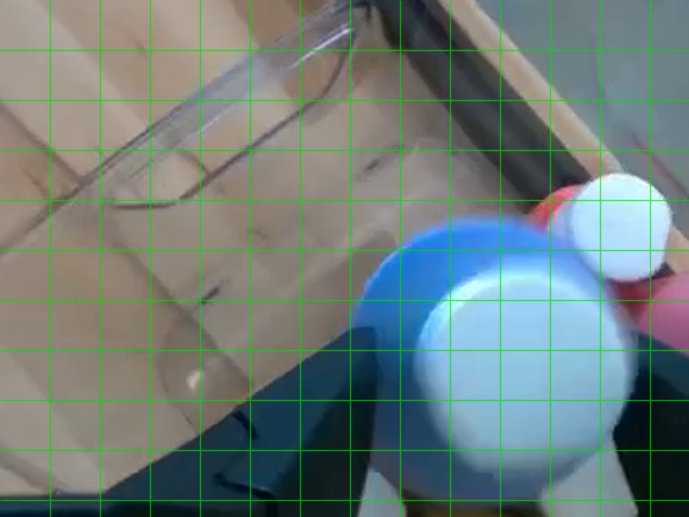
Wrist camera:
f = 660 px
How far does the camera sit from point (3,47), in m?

0.261

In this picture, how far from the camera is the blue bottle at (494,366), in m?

0.084

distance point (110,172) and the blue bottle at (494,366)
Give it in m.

0.204

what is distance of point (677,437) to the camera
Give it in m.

0.080

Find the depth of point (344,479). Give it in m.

0.084

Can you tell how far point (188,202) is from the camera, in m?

0.252

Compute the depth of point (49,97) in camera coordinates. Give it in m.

0.258

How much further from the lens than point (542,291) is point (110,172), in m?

0.169

